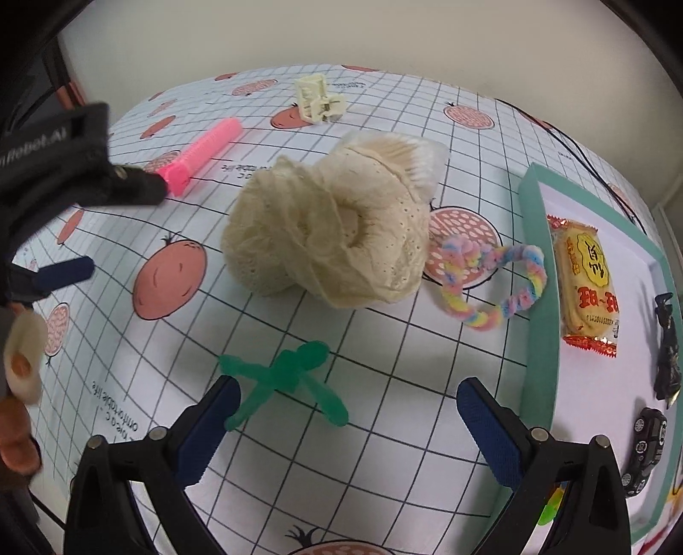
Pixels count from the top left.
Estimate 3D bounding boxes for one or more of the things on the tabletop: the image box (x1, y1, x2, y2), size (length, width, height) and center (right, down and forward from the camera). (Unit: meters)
- pastel fuzzy ring: [441, 234, 547, 331]; [0.061, 0.047, 0.033]; [0.078, -0.001, 0.125] m
- beige fabric scrunchie: [221, 132, 448, 308]; [0.137, 0.114, 0.051]; [-0.002, -0.052, 0.148] m

